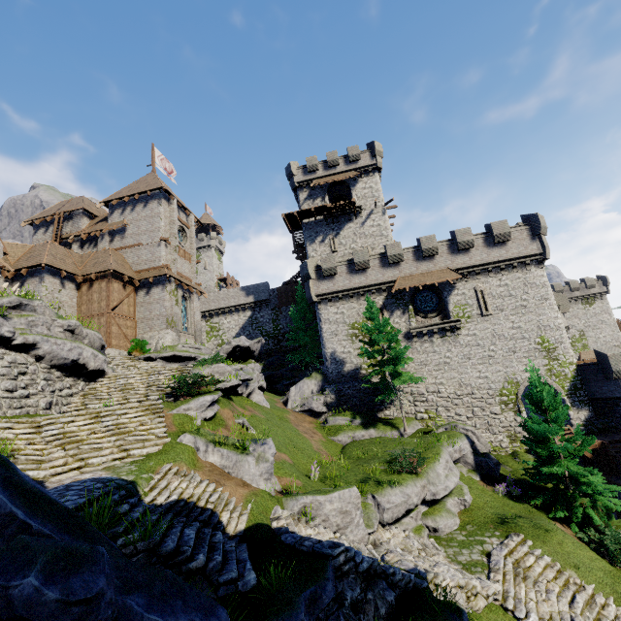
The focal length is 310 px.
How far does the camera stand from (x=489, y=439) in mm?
23547

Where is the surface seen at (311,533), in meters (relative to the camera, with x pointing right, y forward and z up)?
(0.05, 9.66, -6.93)

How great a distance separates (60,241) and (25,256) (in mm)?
7467

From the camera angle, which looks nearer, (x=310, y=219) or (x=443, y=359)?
(x=443, y=359)

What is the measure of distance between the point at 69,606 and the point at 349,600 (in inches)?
242

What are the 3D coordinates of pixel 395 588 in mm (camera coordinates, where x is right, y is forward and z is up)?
(2205, 8062, -7218)

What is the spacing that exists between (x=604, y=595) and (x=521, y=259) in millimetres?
22132

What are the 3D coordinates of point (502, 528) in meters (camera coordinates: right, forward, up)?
(8.75, 14.18, -9.95)

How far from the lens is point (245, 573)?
249 inches

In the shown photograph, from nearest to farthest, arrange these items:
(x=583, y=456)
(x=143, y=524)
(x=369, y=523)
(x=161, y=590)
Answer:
1. (x=161, y=590)
2. (x=143, y=524)
3. (x=369, y=523)
4. (x=583, y=456)

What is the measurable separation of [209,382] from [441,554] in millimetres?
12753

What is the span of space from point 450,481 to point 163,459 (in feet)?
45.1

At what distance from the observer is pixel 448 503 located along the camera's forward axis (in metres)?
15.7

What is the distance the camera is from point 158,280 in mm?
28531

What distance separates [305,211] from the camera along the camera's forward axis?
3516 cm

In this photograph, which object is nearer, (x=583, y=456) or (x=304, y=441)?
(x=304, y=441)

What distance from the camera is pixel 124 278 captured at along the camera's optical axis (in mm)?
26922

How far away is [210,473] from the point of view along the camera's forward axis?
35.0ft

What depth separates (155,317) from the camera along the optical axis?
27766mm

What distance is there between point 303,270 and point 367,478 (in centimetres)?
1907

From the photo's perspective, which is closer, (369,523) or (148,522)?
(148,522)

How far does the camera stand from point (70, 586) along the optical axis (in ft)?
10.8

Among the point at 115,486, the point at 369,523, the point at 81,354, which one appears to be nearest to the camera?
the point at 115,486
